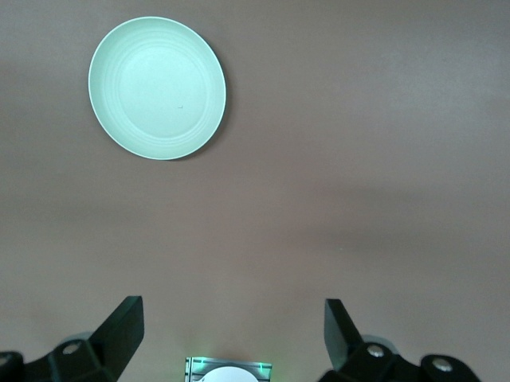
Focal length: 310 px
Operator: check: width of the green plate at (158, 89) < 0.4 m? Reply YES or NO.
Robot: YES.
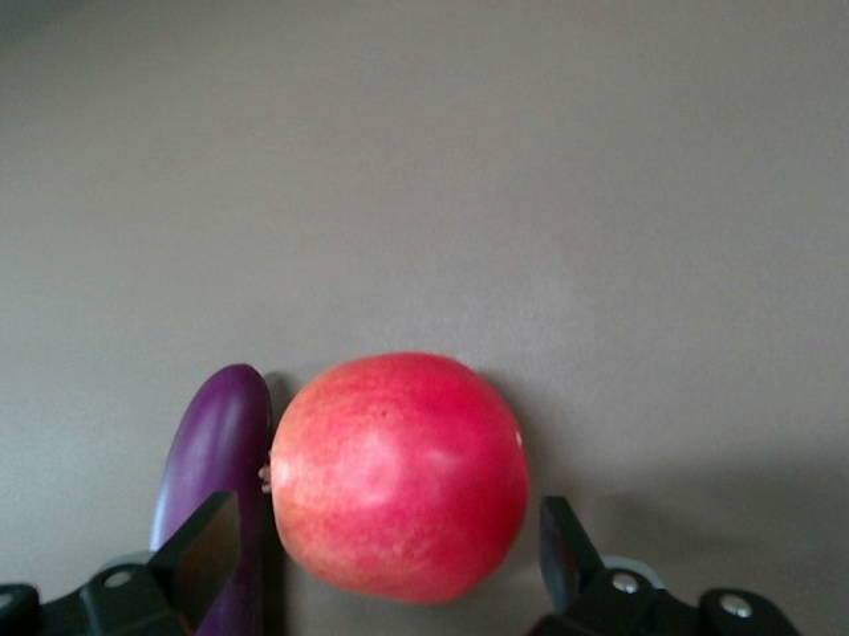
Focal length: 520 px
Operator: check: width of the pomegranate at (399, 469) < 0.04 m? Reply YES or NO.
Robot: NO.
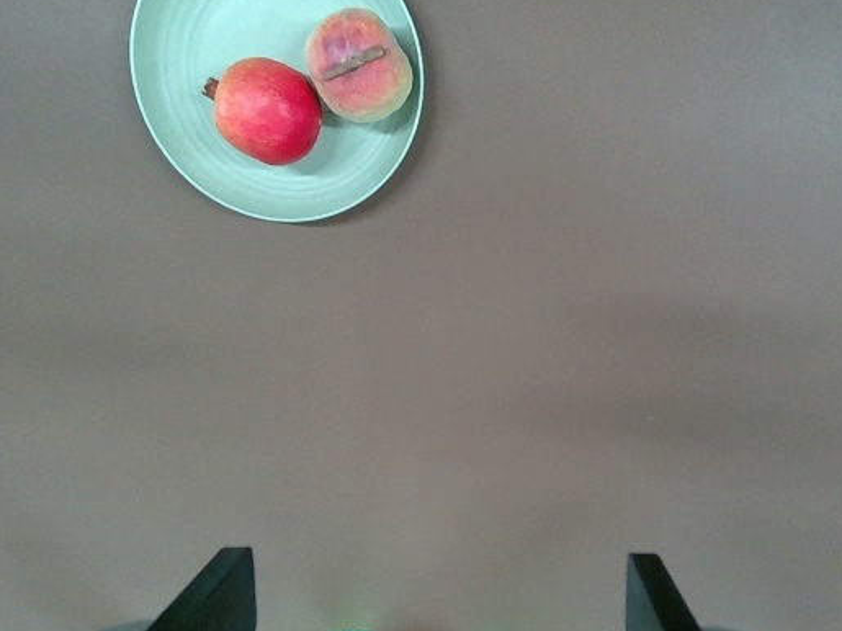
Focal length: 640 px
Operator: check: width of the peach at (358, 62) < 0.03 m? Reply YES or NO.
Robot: NO.
